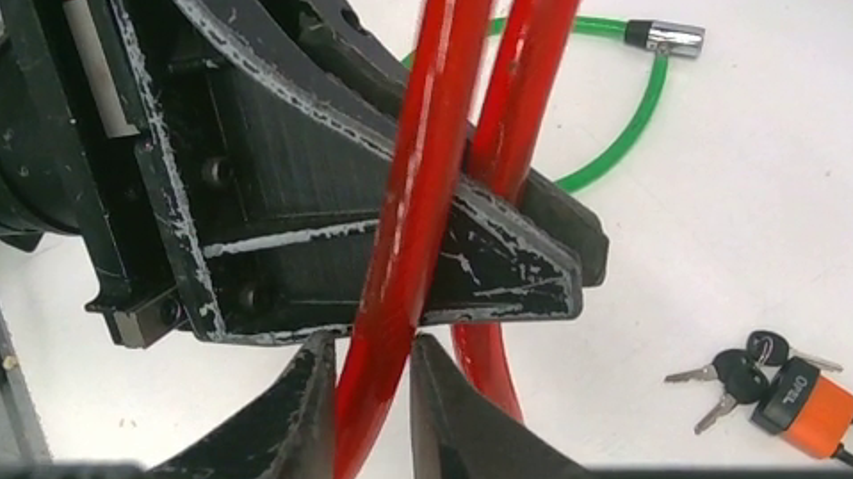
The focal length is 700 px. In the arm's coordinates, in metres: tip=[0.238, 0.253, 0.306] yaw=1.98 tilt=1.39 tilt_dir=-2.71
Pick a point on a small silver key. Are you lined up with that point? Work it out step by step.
Small silver key: pixel (727, 403)
Where the gripper would land if it went straight down: (376, 346)
Error right in the picture ≈ 0.173 m
Error up in the picture ≈ 0.072 m, after correcting for the viewing angle (in raw pixels, the point is below the landing spot)
Picture right, in the arm's axes = (cos(yaw), sin(yaw)) = (cos(1.98), sin(1.98)) = (-0.398, 0.917)
Picture up, in the arm's axes = (-sin(yaw), cos(yaw)) = (-0.917, -0.398)
Move = error right × picture right + error up × picture up = 0.173 × (-0.398, 0.917) + 0.072 × (-0.917, -0.398) = (-0.135, 0.130) m
New position = tip + move = (0.238, 0.253) + (-0.135, 0.130) = (0.103, 0.383) m
Length of the move = √((-0.135)² + 0.130²) = 0.187 m
Lined up (within 0.02 m)? 0.187 ≥ 0.02, so no
